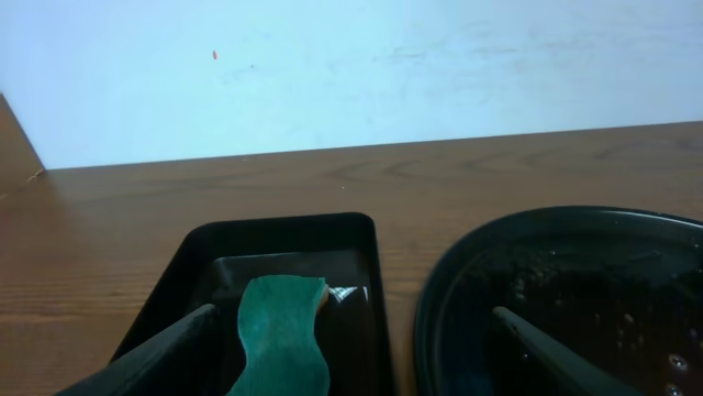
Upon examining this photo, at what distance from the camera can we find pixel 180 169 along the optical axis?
23.12 inches

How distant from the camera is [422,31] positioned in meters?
0.51

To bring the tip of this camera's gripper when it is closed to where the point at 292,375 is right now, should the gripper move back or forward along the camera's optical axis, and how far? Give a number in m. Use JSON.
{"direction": "forward", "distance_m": 0.135}

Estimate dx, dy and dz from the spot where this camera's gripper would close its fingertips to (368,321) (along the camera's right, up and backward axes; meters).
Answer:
(0.013, -0.069, -0.203)

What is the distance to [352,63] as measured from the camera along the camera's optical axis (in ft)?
1.75

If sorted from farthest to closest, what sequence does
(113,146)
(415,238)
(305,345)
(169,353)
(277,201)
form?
(113,146) → (277,201) → (415,238) → (305,345) → (169,353)

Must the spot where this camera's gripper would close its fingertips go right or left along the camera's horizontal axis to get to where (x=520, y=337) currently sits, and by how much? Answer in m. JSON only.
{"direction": "right", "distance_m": 0.036}

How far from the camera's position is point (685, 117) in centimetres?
59.6

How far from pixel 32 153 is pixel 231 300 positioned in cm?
54.8

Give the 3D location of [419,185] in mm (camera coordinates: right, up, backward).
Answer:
(88, 18, -485)

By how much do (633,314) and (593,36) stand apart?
0.44 meters

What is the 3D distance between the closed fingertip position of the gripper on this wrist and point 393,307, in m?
0.23

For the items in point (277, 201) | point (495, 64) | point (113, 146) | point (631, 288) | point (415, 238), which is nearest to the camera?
point (631, 288)

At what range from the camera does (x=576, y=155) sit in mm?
523

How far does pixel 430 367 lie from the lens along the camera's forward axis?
9.87 inches

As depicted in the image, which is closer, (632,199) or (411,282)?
(411,282)

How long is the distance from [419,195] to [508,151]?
7.61 inches

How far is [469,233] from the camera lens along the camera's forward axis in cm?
36.1

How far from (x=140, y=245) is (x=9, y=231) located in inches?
8.19

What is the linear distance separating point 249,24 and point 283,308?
1.358 ft

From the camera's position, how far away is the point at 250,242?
1.216ft

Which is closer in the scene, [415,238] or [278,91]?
[415,238]

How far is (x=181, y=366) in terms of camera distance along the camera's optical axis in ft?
0.21

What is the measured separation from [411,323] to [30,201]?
59.5cm

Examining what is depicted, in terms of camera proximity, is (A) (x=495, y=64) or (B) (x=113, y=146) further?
(B) (x=113, y=146)

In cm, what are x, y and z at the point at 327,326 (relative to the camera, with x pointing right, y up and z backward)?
(-2.2, -10.6, -29.6)

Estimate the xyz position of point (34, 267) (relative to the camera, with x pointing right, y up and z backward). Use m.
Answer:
(-0.355, -0.077, -0.393)
